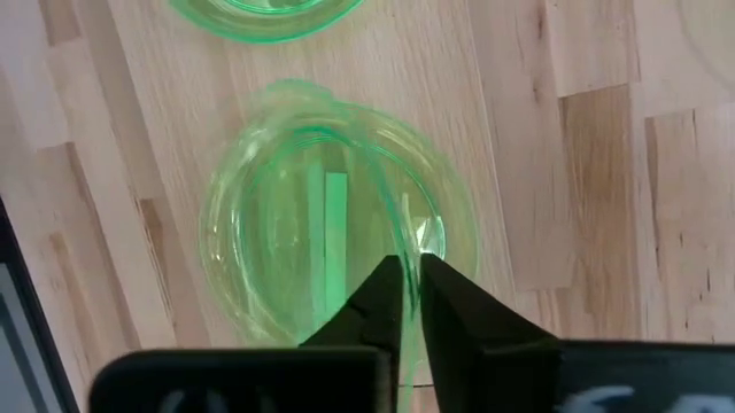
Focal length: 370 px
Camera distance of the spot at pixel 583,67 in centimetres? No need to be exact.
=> about 21 cm
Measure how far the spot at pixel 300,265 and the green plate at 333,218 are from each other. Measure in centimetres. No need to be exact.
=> about 4 cm
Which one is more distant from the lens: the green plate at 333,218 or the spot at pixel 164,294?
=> the spot at pixel 164,294
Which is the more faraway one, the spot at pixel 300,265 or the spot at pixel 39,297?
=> the spot at pixel 39,297
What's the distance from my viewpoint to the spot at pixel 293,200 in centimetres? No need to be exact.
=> about 22 cm
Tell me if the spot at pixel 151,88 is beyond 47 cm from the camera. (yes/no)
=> no
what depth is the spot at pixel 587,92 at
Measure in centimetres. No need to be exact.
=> about 21 cm
